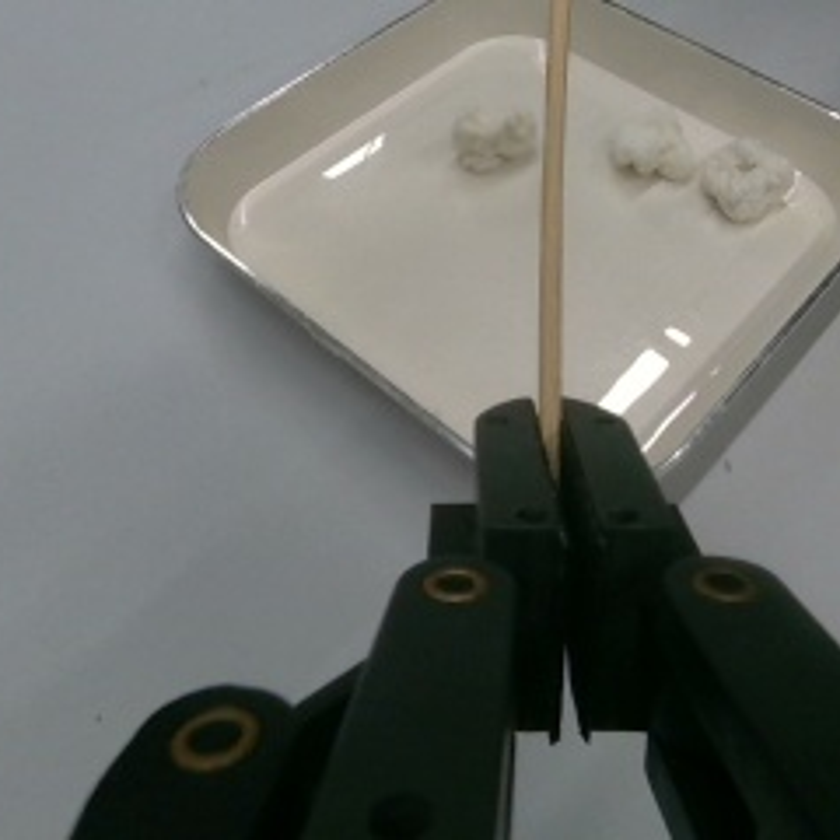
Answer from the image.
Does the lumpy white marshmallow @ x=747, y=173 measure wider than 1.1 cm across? Yes.
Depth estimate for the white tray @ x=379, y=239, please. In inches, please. 8.1 in.
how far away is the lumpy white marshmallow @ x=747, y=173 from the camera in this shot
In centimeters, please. 20.9 cm.
